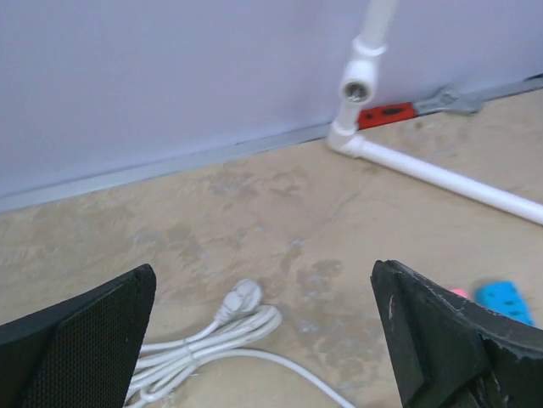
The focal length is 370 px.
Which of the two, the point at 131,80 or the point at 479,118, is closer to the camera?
the point at 131,80

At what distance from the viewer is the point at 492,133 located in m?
0.56

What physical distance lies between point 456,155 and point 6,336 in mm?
576

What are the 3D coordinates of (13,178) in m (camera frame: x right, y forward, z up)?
(-0.310, 0.452, 0.030)

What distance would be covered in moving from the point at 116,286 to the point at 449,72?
595 mm

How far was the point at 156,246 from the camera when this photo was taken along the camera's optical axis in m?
0.43

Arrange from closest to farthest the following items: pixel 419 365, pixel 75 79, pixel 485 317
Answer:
pixel 485 317, pixel 419 365, pixel 75 79

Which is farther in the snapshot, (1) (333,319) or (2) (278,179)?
(2) (278,179)

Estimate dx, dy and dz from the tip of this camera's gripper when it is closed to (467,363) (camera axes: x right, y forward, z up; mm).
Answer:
(46, -66, -12)

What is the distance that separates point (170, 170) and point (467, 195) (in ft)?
1.33

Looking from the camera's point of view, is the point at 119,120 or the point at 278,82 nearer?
the point at 119,120

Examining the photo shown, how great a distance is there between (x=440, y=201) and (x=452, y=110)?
17.7cm

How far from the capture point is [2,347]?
72 mm

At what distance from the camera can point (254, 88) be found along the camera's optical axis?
1.496 feet

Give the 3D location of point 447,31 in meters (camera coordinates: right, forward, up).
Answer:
(0.237, 0.477, 0.231)

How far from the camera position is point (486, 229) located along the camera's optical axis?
478 millimetres

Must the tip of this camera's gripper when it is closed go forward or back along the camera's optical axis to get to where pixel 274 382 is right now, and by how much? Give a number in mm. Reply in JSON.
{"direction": "forward", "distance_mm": 226}

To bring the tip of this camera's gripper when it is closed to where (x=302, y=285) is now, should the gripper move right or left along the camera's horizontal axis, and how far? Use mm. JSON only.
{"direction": "right", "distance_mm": 37}

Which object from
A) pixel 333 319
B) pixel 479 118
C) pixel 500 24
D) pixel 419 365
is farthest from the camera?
pixel 479 118

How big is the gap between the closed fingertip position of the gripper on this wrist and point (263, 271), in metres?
0.29

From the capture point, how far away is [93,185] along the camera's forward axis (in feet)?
1.54

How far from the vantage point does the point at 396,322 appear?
13.5 centimetres

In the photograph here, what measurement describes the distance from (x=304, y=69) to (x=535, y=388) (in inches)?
17.41

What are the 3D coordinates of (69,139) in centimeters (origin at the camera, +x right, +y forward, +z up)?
(-23.2, 42.9, 7.4)

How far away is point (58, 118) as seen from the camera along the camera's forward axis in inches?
15.72

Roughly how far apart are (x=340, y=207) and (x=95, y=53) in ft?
1.06

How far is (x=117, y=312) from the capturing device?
4.55 inches
